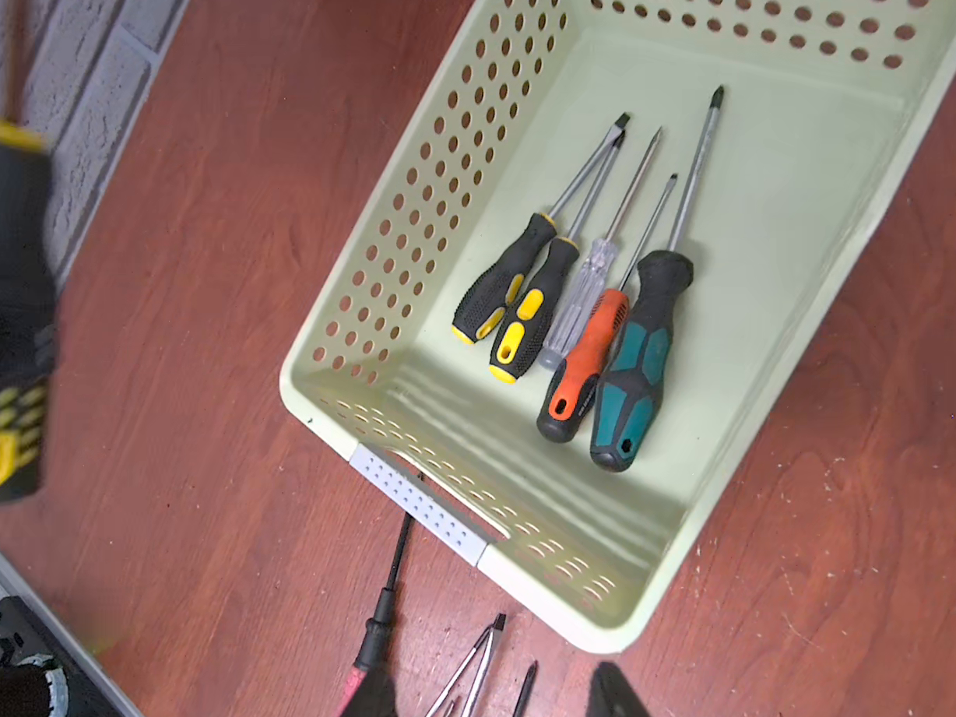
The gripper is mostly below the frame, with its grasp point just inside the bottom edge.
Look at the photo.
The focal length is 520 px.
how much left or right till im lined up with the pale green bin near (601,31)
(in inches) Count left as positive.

-2.4

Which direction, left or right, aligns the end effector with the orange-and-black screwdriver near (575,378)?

right

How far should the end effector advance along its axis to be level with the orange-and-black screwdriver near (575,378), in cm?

19.2

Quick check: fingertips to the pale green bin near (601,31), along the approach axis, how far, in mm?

338

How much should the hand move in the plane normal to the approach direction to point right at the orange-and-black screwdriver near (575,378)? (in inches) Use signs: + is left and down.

(-1.5, 1.1)

